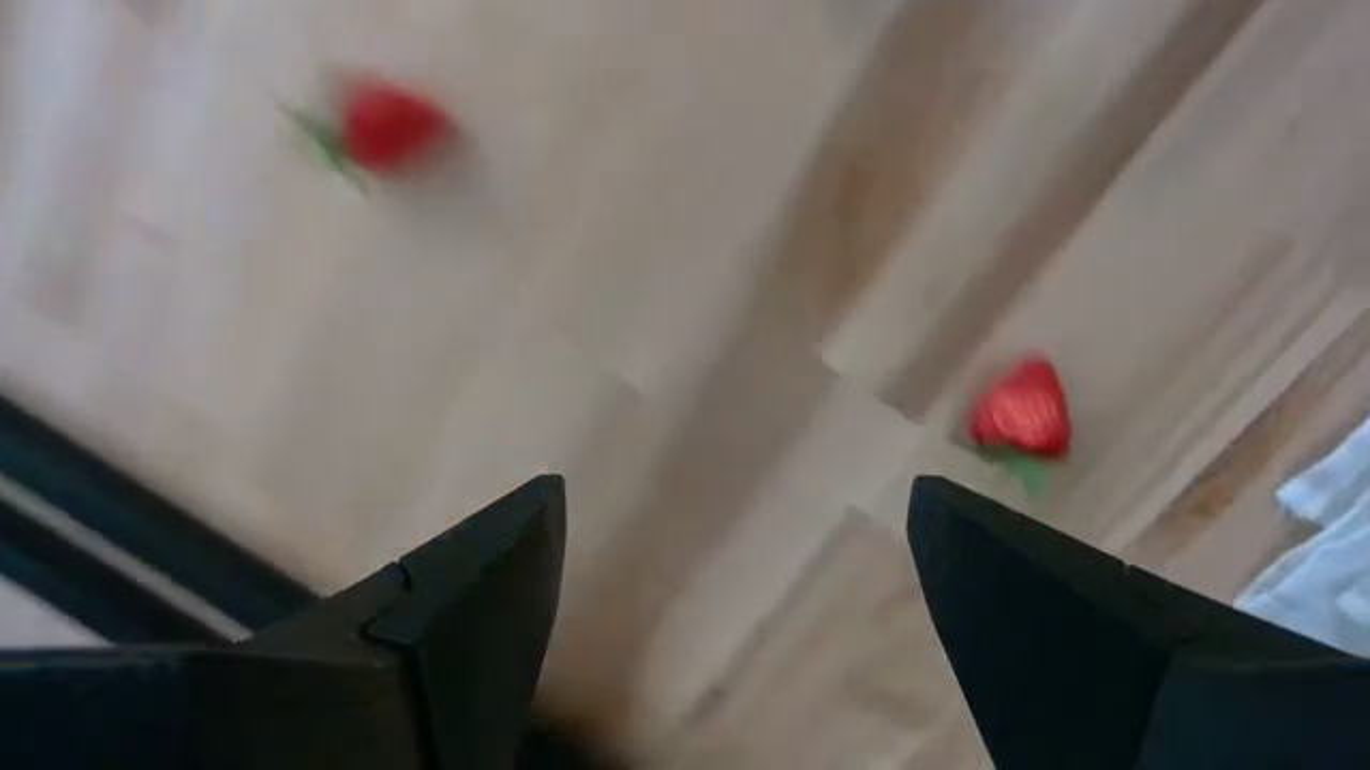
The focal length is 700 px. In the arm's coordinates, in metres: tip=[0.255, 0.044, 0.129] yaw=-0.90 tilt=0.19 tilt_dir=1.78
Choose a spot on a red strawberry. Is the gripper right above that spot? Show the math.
Red strawberry: pixel (1020, 416)
Spot straight below the gripper: (789, 337)
Error right in the picture ≈ 0.075 m
Error up in the picture ≈ -0.018 m
Picture right, in the arm's axes = (cos(yaw), sin(yaw)) = (cos(-0.90), sin(-0.90)) = (0.622, -0.783)
Picture up, in the arm's axes = (-sin(yaw), cos(yaw)) = (0.783, 0.622)
Move = error right × picture right + error up × picture up = 0.075 × (0.622, -0.783) + (-0.018) × (0.783, 0.622) = (0.033, -0.070) m
New position = tip + move = (0.255, 0.044) + (0.033, -0.070) = (0.288, -0.026) m
Length of the move = √(0.033² + (-0.070)²) = 0.077 m
Lined up (within 0.02 m)? 0.077 ≥ 0.02, so no
